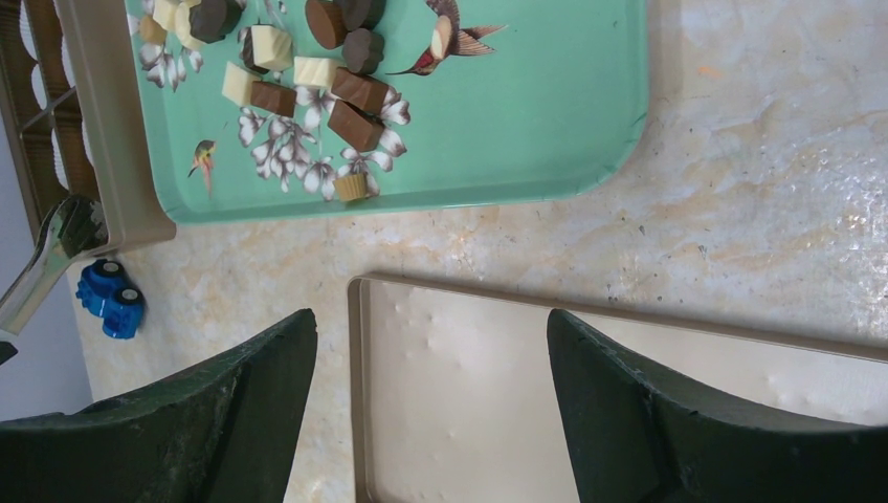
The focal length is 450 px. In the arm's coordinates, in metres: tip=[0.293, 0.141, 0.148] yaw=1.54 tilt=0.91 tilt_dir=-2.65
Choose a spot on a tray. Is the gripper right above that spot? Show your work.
Tray: at (516, 126)
Where the gripper would land: (560, 268)
Offset right in the picture ≈ -0.025 m
Offset up in the picture ≈ 0.080 m
Picture right, in the arm's axes = (cos(yaw), sin(yaw)) = (cos(1.54), sin(1.54)) = (0.031, 1.000)
Picture up, in the arm's axes = (-sin(yaw), cos(yaw)) = (-1.000, 0.031)
Move = offset right · picture right + offset up · picture up = -0.025 · (0.031, 1.000) + 0.080 · (-1.000, 0.031) = (-0.081, -0.023) m
New position = tip + move = (0.293, 0.141) + (-0.081, -0.023) = (0.212, 0.118) m
Length of the move = √((-0.081)² + (-0.023)²) = 0.084 m
Lined up (within 0.02 m)? 0.084 ≥ 0.02, so no
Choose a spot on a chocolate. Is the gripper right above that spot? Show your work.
Chocolate: at (356, 126)
Where the gripper would land: (560, 268)
Offset right in the picture ≈ -0.132 m
Offset up in the picture ≈ 0.086 m
Picture right, in the arm's axes = (cos(yaw), sin(yaw)) = (cos(1.54), sin(1.54)) = (0.031, 1.000)
Picture up, in the arm's axes = (-sin(yaw), cos(yaw)) = (-1.000, 0.031)
Move = offset right · picture right + offset up · picture up = -0.132 · (0.031, 1.000) + 0.086 · (-1.000, 0.031) = (-0.090, -0.129) m
New position = tip + move = (0.293, 0.141) + (-0.090, -0.129) = (0.203, 0.012) m
Length of the move = √((-0.090)² + (-0.129)²) = 0.157 m
Lined up (within 0.02 m)? 0.157 ≥ 0.02, so no
